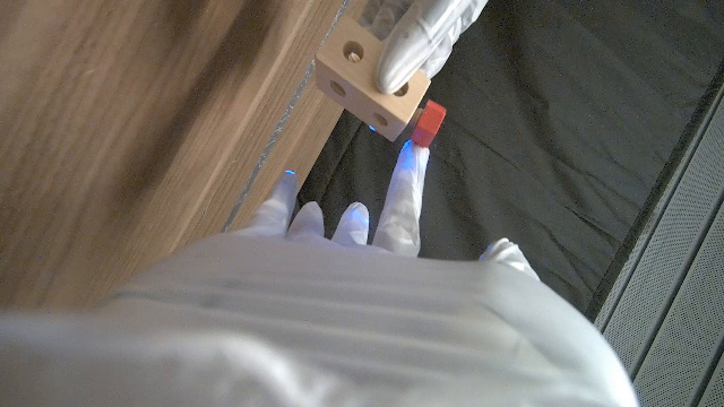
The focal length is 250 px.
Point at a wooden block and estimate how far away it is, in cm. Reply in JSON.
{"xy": [345, 71], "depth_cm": 11.9}
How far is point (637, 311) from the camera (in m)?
1.16
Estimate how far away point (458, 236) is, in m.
0.64
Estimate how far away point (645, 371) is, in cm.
111.1
